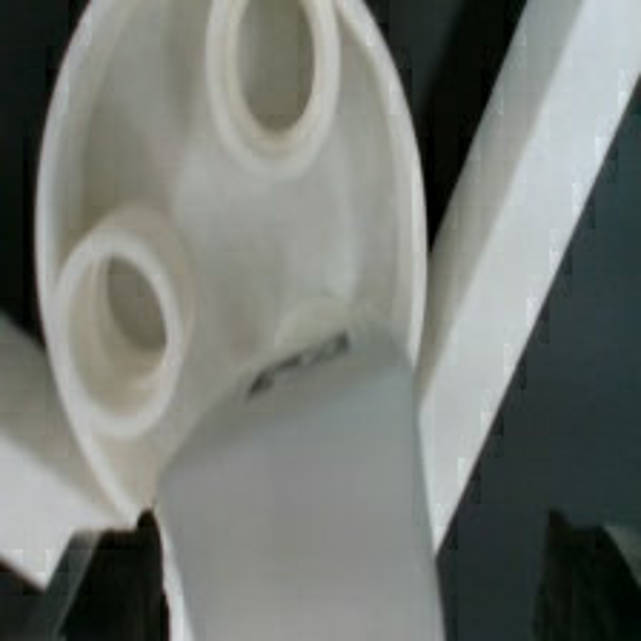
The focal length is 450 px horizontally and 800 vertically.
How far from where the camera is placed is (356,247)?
5.53 inches

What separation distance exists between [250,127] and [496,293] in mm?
72

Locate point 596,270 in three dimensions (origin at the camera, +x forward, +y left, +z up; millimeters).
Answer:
(160, -96, 9)

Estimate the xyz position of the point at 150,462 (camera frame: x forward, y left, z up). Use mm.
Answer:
(140, 54, -25)

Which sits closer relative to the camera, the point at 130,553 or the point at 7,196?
the point at 130,553

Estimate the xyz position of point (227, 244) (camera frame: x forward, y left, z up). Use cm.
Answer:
(13.9, 3.0, 1.2)

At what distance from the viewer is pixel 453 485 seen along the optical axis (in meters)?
0.135

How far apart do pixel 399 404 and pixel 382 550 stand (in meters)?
0.013

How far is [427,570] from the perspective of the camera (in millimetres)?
68

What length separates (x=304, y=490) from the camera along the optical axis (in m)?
0.064

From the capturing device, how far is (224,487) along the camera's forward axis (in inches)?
2.46

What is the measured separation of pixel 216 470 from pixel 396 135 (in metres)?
0.077

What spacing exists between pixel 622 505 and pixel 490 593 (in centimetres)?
5.5

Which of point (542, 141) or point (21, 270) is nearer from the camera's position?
point (542, 141)

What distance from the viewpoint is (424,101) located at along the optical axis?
0.474ft

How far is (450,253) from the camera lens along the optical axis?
0.138 m

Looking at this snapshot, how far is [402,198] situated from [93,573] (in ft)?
0.298

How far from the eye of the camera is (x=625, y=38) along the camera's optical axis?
4.57 inches

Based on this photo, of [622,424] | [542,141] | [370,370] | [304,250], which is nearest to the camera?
[370,370]

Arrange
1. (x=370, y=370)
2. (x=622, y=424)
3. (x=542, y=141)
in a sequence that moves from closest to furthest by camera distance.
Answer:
(x=370, y=370) < (x=542, y=141) < (x=622, y=424)

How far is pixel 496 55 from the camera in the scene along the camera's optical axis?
143 millimetres

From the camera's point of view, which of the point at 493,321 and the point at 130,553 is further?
the point at 493,321
